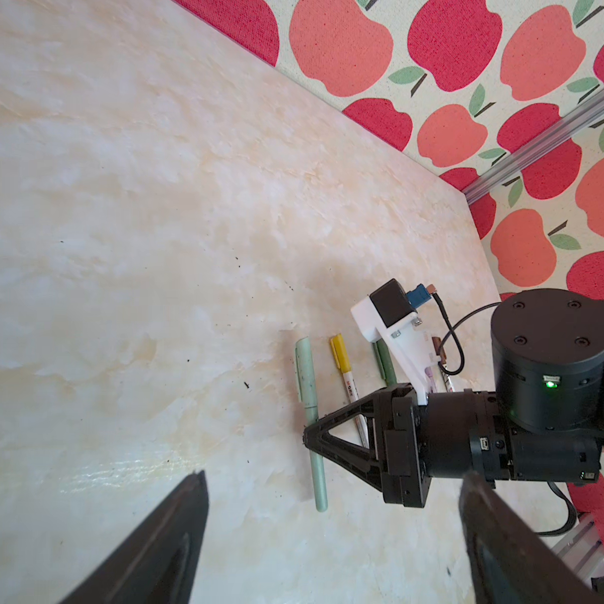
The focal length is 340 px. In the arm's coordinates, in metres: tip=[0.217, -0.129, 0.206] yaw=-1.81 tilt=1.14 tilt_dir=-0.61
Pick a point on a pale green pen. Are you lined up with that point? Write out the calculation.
Pale green pen: at (318, 481)
Where the gripper would land, going straight down: (146, 507)
Gap right in the picture ≈ 0.137 m
Gap up in the picture ≈ 0.020 m
Picture right, in the arm's axes = (cos(yaw), sin(yaw)) = (cos(-1.81), sin(-1.81)) = (-0.237, -0.972)
Picture up, in the arm's axes = (-sin(yaw), cos(yaw)) = (0.972, -0.237)
Move = gap right · picture right + gap up · picture up = 0.137 · (-0.237, -0.972) + 0.020 · (0.972, -0.237) = (-0.013, -0.138) m
New position = tip + move = (0.217, -0.129) + (-0.013, -0.138) = (0.204, -0.267) m
Distance to move = √((-0.013)² + (-0.138)²) = 0.139 m
Lined up (within 0.02 m)? 0.139 ≥ 0.02, so no
